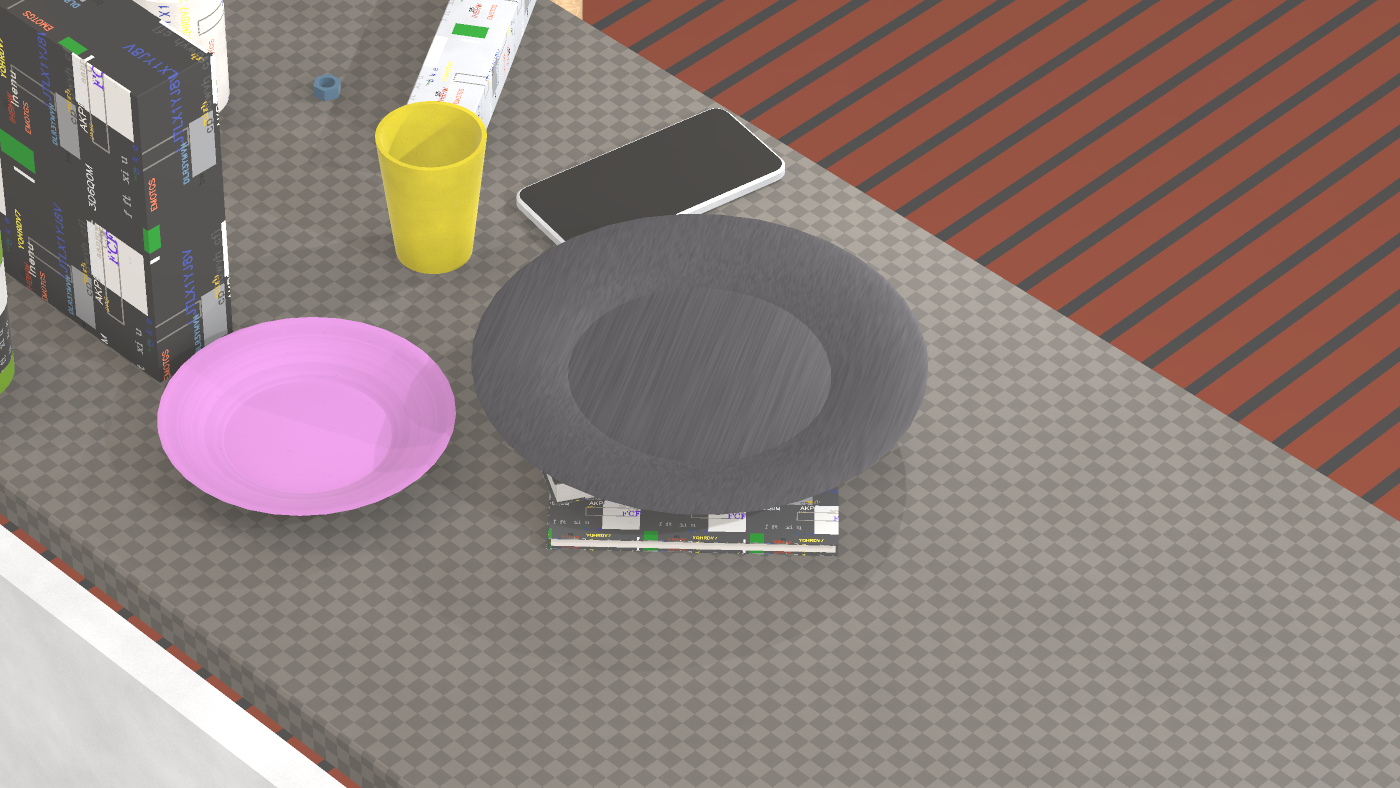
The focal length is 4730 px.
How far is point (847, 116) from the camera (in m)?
4.08
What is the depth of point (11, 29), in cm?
273.6
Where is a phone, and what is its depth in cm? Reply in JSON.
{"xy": [654, 177], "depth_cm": 295.3}
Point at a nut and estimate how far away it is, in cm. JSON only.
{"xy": [327, 87], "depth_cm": 302.9}
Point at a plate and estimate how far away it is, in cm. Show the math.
Position in the image: (699, 364)
Edge pixels: (471, 364), (927, 364)
Span in pixels = 927 - 471 = 456 px
Real span: about 26.7 cm
Depth = focal length * real span / span in pixels = 4730 * 26.7 / 456 = 277.0 cm
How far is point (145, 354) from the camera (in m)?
2.81
